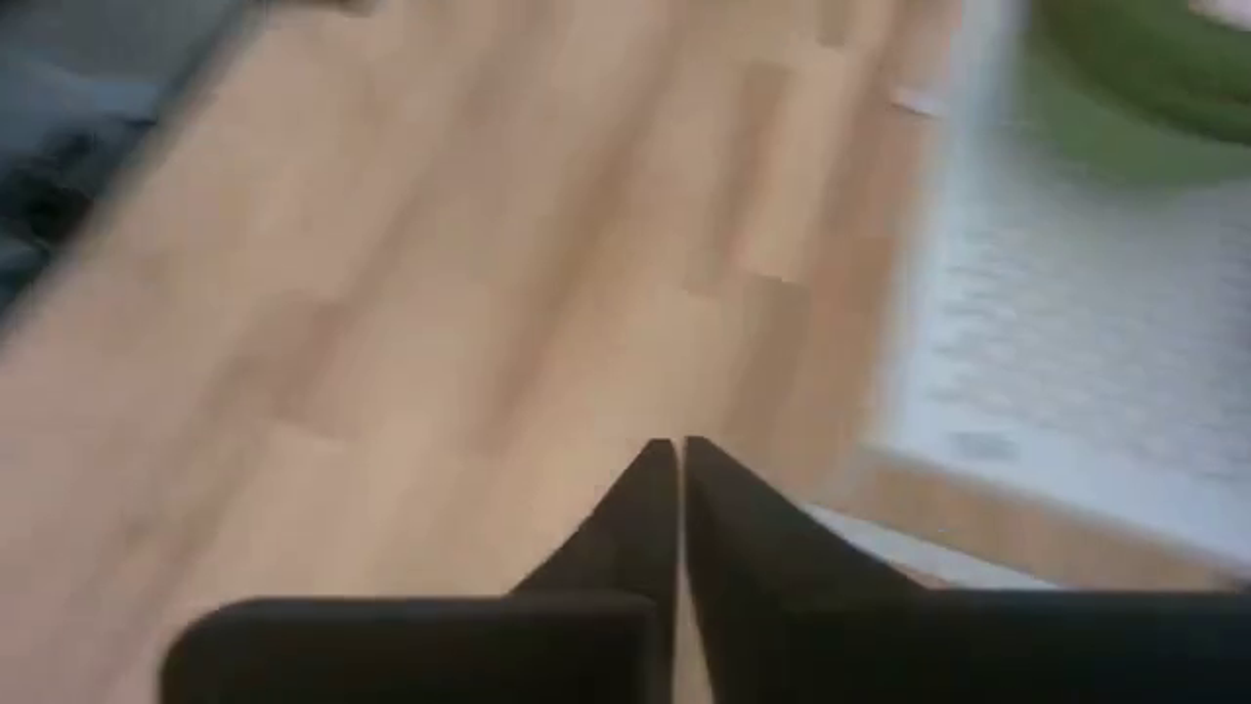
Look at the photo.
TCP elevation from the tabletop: 9.5 in.
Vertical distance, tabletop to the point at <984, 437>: 6.0 in.
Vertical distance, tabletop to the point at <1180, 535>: 6.0 in.
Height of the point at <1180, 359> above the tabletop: 6.0 in.
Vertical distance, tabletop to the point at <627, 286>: 0.0 in.
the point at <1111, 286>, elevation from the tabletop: 6.0 in.
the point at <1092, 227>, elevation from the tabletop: 6.0 in.
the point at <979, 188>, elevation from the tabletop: 6.0 in.
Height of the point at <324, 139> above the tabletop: 0.0 in.
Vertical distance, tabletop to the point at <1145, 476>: 6.0 in.
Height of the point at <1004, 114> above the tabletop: 6.0 in.
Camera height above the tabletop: 13.8 in.
